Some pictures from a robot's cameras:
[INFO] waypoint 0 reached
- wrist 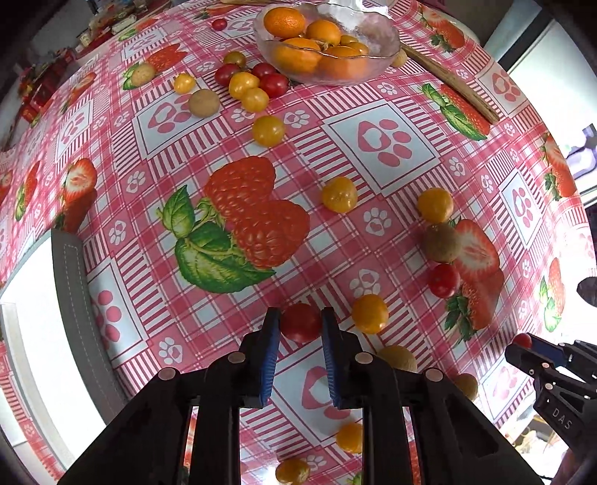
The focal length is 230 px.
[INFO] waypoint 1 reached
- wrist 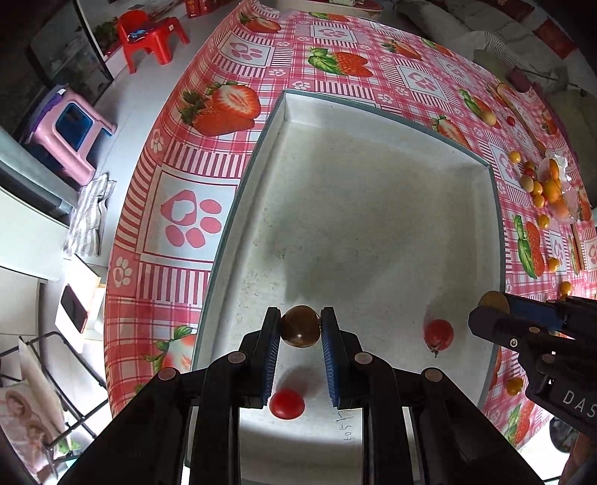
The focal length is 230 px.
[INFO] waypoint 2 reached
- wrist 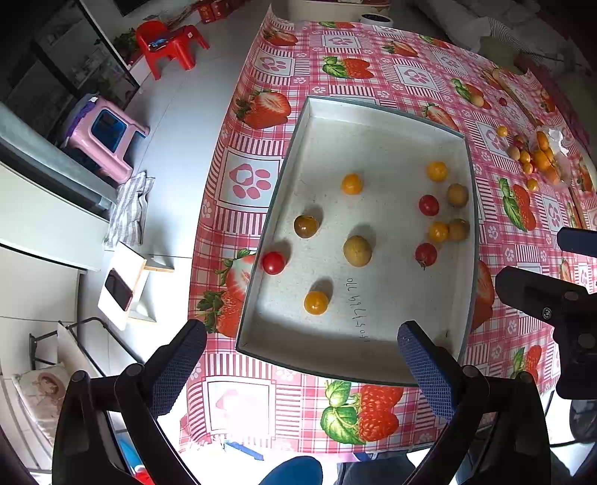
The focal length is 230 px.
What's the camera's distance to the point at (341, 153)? 0.248 metres
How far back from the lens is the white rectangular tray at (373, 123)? 0.250 metres
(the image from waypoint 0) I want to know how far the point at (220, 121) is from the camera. 0.147 metres
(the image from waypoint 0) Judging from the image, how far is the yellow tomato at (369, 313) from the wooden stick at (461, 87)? 0.272 metres
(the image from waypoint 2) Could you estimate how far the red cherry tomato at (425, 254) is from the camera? 0.197 metres
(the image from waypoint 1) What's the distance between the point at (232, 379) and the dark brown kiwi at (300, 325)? 0.049 metres
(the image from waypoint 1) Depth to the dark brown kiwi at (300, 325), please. 0.107 metres
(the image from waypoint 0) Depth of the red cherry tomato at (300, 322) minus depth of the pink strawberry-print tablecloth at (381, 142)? -0.037 metres
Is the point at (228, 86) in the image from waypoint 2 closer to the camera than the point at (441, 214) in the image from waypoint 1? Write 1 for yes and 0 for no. 0
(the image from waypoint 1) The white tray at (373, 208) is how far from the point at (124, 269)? 0.181 metres
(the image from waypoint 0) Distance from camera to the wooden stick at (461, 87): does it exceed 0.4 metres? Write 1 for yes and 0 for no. 0
